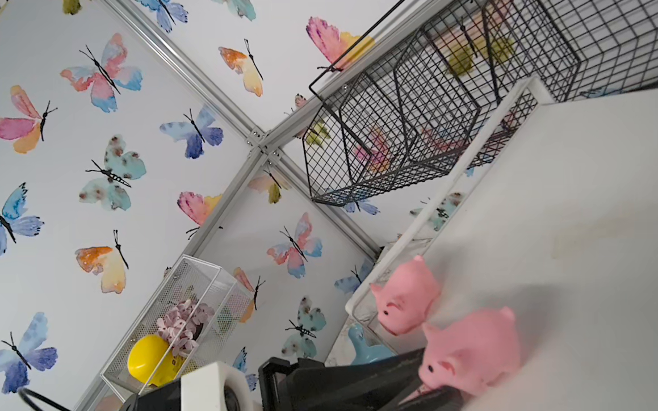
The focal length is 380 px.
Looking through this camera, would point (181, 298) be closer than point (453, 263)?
No

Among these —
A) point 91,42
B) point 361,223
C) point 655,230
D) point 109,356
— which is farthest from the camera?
point 361,223

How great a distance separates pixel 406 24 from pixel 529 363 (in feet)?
1.397

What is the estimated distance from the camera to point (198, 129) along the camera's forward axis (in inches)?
33.59

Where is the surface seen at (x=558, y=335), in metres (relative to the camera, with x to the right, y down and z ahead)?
(0.103, 0.057, 0.187)

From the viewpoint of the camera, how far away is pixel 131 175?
769mm

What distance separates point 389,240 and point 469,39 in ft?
1.800

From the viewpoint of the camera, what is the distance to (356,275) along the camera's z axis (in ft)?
3.369

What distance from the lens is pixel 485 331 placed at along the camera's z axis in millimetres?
186

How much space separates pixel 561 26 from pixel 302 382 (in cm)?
43.5

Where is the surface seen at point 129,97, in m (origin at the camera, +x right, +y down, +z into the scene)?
(-0.428, -0.212, 0.784)

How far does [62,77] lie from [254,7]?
16.56 inches

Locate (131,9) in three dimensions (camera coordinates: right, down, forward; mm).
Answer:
(-408, -371, 772)

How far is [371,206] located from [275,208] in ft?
0.748

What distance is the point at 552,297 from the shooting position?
0.202 meters

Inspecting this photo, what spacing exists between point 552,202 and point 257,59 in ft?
1.990

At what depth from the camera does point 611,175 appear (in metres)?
0.228

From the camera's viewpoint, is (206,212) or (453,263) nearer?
(453,263)

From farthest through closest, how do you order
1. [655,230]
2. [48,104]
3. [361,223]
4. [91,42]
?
[361,223], [91,42], [48,104], [655,230]

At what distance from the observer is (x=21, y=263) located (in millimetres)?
640

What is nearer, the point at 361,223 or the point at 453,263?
the point at 453,263

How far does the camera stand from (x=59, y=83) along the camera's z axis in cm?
71.9

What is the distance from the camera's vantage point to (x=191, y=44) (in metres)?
0.784
